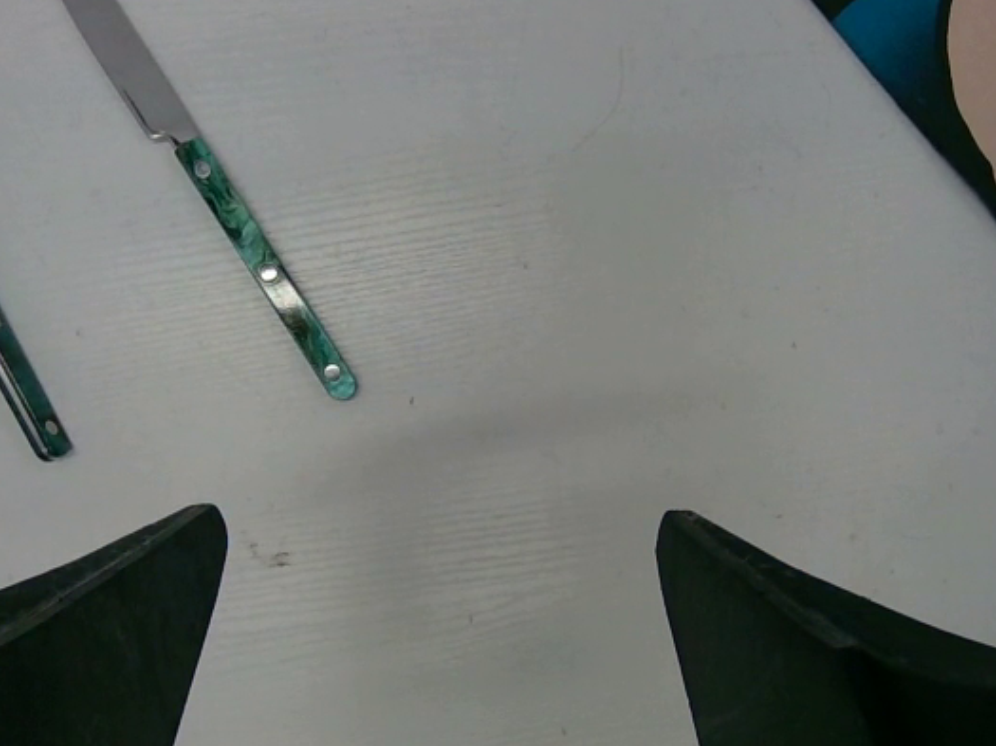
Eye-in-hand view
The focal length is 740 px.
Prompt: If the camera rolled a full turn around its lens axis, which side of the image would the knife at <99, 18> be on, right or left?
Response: left

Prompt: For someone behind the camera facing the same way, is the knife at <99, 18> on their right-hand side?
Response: no

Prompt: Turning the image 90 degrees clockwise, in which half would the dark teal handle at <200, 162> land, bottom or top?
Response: top

